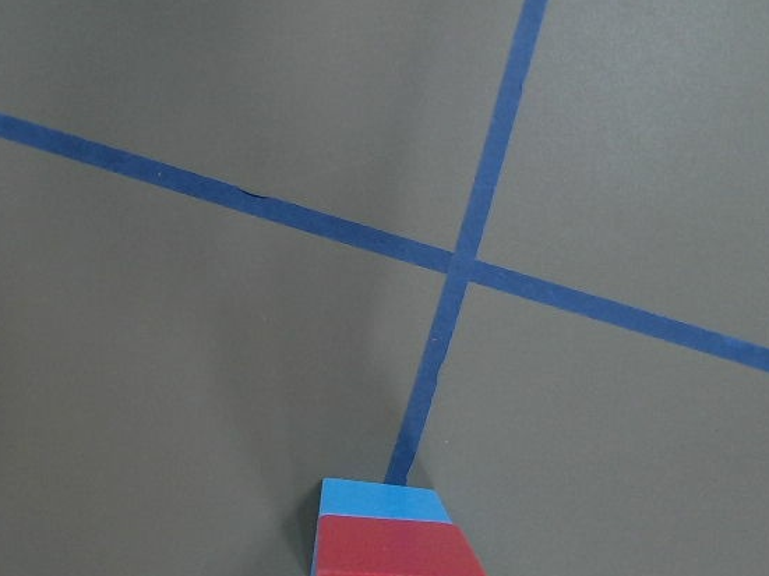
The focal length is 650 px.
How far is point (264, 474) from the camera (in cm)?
27.9
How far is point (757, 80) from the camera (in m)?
0.282
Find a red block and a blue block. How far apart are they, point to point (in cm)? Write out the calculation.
Red block: at (383, 568), depth ≈ 18.5 cm
Blue block: at (345, 498), depth ≈ 25.0 cm
Difference in the image plane ≈ 1.3 cm
Depth difference = 25.0 − 18.5 = 6.5 cm
Straight-line distance = √(difference in the image plane² + depth difference²) = √(1.3² + 6.5²) = 6.6 cm
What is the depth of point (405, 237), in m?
0.279
